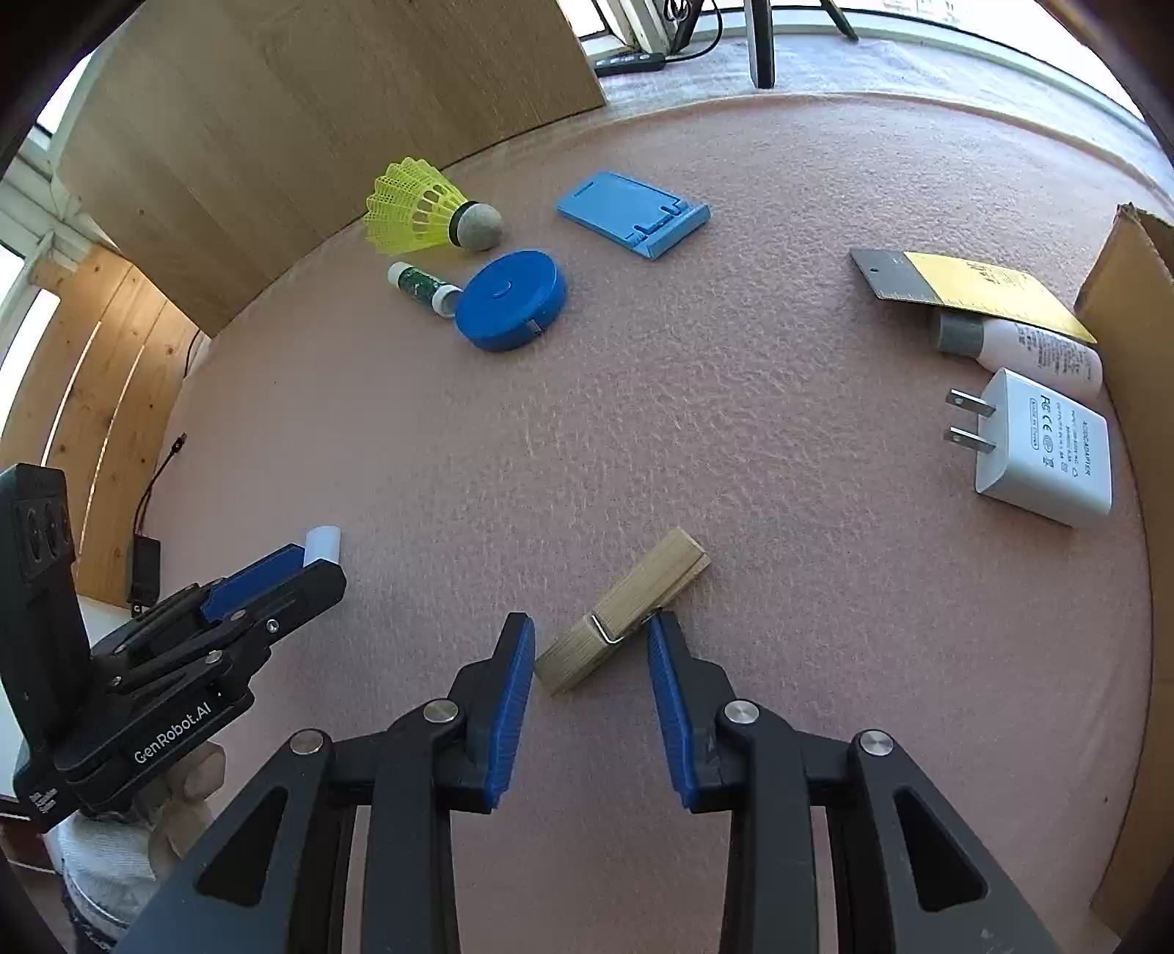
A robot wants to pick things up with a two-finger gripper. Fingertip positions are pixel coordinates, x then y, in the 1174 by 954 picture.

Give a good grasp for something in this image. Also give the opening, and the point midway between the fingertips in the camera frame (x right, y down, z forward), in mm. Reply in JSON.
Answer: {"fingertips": [[451, 356], [580, 256]], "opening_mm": 72, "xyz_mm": [-33, -88, 180]}

